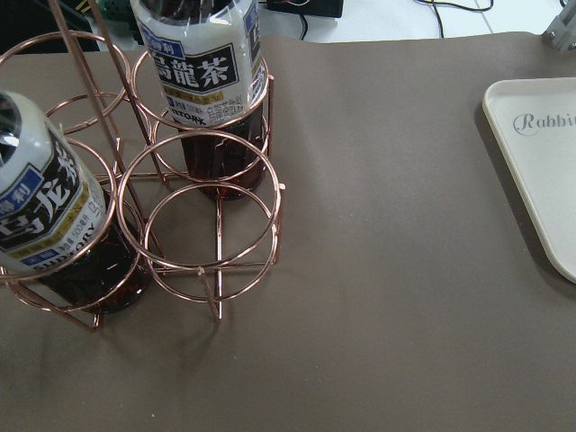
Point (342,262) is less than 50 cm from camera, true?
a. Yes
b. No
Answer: a. Yes
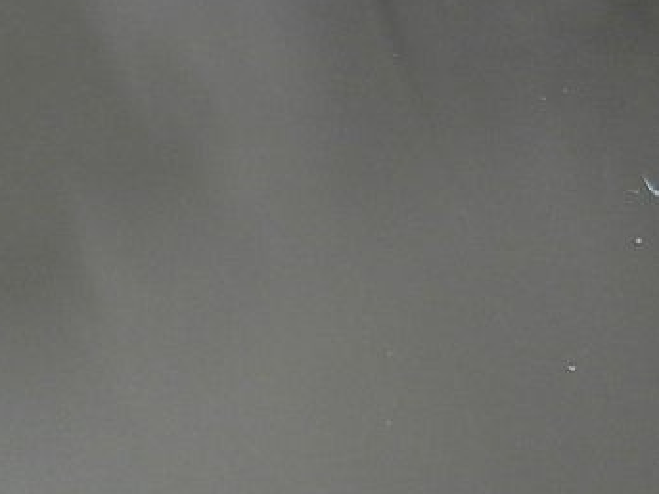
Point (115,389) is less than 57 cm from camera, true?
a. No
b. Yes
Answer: b. Yes
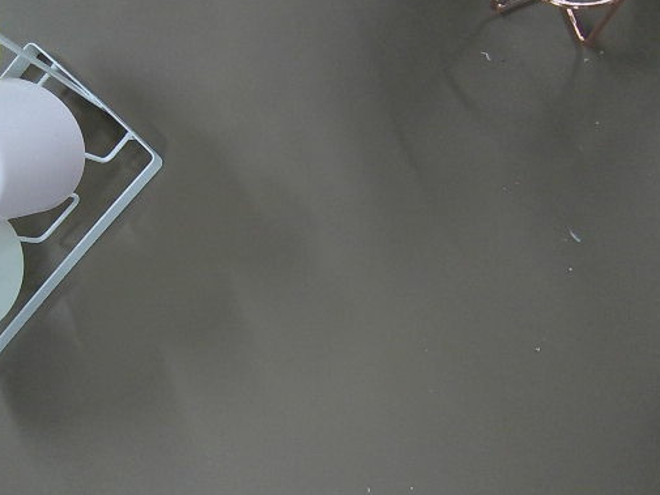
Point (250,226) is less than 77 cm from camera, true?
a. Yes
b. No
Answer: a. Yes
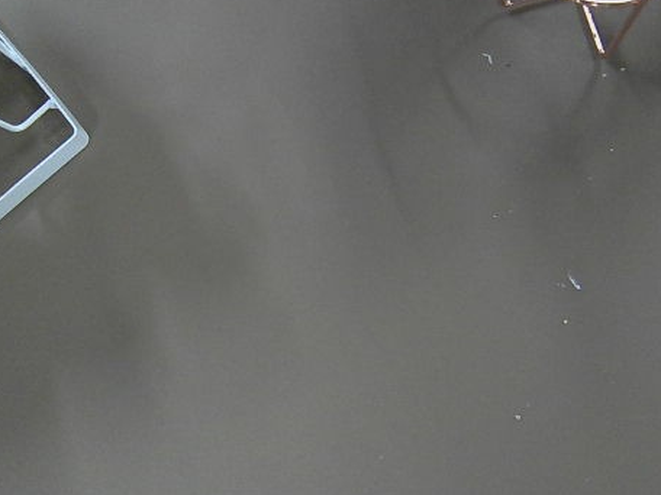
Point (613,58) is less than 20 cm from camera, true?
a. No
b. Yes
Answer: a. No
